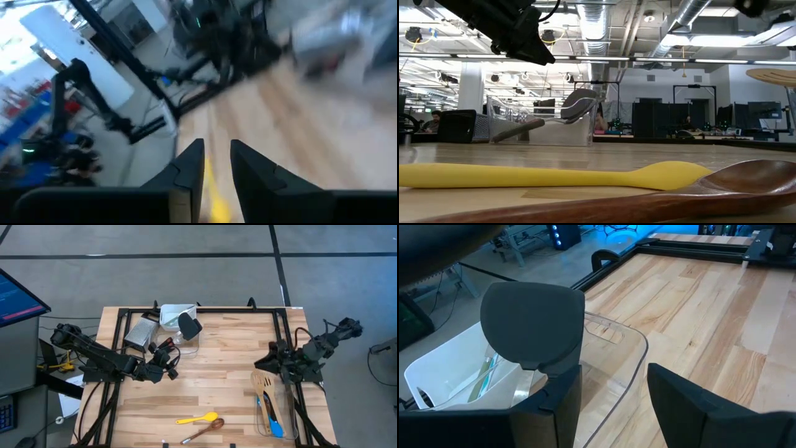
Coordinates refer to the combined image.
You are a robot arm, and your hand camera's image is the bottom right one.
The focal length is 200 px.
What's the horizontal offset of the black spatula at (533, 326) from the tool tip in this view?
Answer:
left: 94 mm
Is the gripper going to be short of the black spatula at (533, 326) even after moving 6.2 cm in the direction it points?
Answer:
yes
